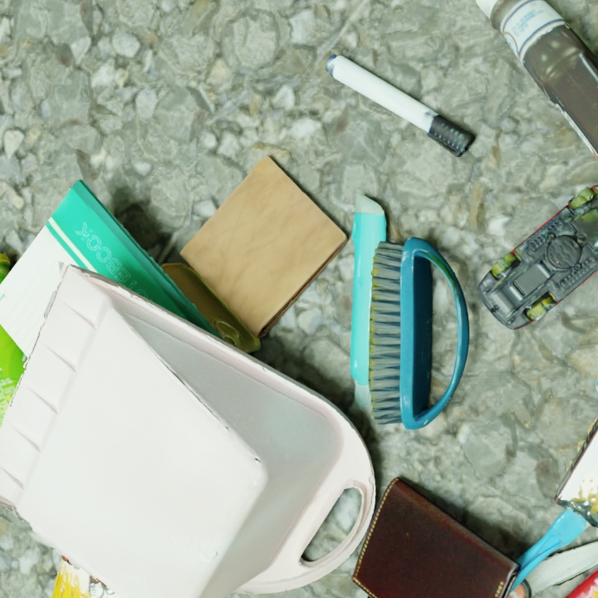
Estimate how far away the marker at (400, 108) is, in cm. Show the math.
Opposite edges: (329, 59), (469, 147)
Physical size across the view ≈ 12.6 cm
Size in pixels = sqrt((469 - 329)^2 + (147 - 59)^2) = 165 px
Focal length ≈ 760 px
Depth = focal length * physical size / size in pixels = 760 * 12.6 / 165 = 58.0 cm
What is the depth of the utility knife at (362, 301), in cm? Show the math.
Opposite edges: (368, 197), (368, 412)
Physical size across the view ≈ 17.0 cm
Size in pixels = 412 - 197 = 215 px
Depth = focal length * physical size / size in pixels = 760 * 17.0 / 215 = 60.1 cm
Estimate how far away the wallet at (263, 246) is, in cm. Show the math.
Opposite edges: (308, 195), (218, 298)
Physical size across the view ≈ 11.2 cm
Size in pixels = sqrt((308 - 218)^2 + (298 - 195)^2) = 137 px
Depth = focal length * physical size / size in pixels = 760 * 11.2 / 137 = 62.1 cm
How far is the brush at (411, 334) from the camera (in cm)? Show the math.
Opposite edges: (417, 237), (412, 430)
Physical size across the view ≈ 14.3 cm
Size in pixels = sqrt((417 - 412)^2 + (430 - 237)^2) = 193 px
Depth = focal length * physical size / size in pixels = 760 * 14.3 / 193 = 56.3 cm
